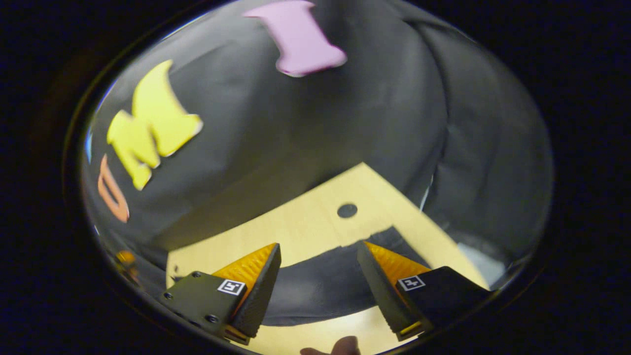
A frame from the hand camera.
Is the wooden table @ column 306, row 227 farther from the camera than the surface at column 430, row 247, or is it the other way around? The wooden table @ column 306, row 227
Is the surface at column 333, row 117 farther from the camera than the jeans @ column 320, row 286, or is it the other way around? The surface at column 333, row 117
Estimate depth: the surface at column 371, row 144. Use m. 0.437 m
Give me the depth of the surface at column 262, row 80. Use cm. 25.2 cm
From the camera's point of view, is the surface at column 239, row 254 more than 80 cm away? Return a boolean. False
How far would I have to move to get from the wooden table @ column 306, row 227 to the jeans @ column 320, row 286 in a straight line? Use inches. 6.7 in
